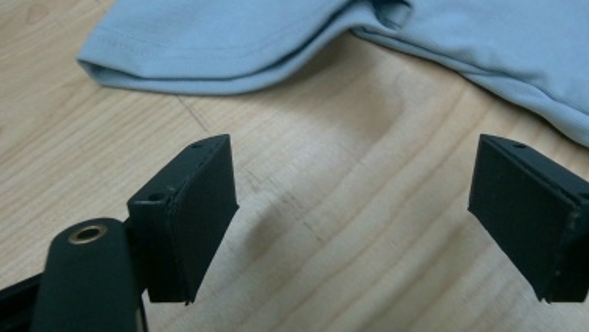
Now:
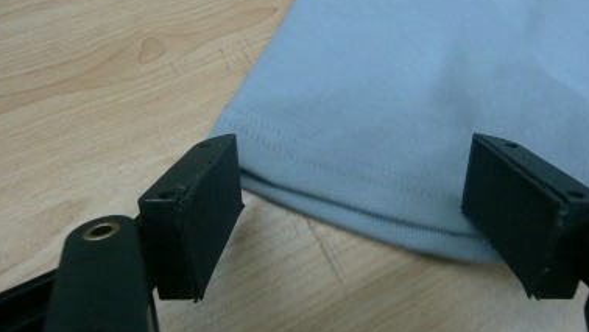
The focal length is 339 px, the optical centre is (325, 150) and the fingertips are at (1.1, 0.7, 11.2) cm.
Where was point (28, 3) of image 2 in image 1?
out of view
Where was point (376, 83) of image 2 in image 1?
out of view
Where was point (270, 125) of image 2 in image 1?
[135, 36]
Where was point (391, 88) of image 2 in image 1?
out of view
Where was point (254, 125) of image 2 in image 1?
[121, 38]
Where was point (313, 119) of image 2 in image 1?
[172, 26]
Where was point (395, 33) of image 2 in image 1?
out of view
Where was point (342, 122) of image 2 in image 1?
[197, 24]
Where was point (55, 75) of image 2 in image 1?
out of view
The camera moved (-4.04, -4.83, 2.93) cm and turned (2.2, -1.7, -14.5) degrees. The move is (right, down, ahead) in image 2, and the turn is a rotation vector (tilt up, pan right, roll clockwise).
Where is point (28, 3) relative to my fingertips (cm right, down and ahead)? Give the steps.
Same point in image 1: out of view, so can't triangulate
Depth by eye ~ 15.5 cm
Right of the camera = (x - centre x) * depth / focal length = (28 - 325) * 15.5 / 339 = -13.6 cm
Down from the camera = (y - centre y) * depth / focal length = (3 - 150) * 15.5 / 339 = -6.7 cm
Offset = (right, down, depth) - fingertips = (-13.6, -6.7, 15.5) - (1.1, 0.7, 11.2) = (-14.7, -7.4, 4.3) cm
Between the fingers? no
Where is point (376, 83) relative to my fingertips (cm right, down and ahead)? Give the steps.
Same point in image 1: out of view, so can't triangulate
Depth by eye ~ 12.3 cm
Right of the camera = (x - centre x) * depth / focal length = (376 - 325) * 12.3 / 339 = 1.9 cm
Down from the camera = (y - centre y) * depth / focal length = (83 - 150) * 12.3 / 339 = -2.4 cm
Offset = (right, down, depth) - fingertips = (1.9, -2.4, 12.3) - (1.1, 0.7, 11.2) = (0.8, -3.1, 1.1) cm
Between the fingers? no
